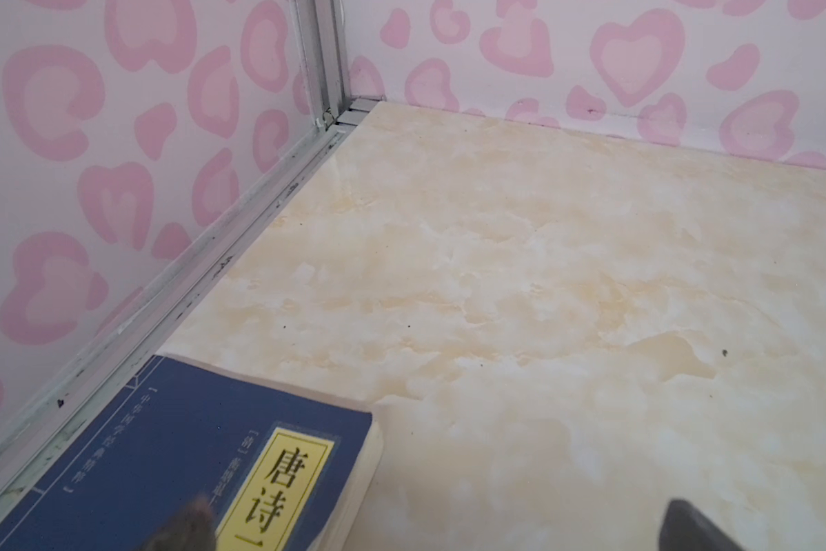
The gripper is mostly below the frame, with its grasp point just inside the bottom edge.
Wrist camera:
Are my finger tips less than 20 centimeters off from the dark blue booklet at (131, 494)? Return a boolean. True
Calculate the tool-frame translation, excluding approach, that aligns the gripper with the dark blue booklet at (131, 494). Left 11.8 centimeters, down 7.1 centimeters
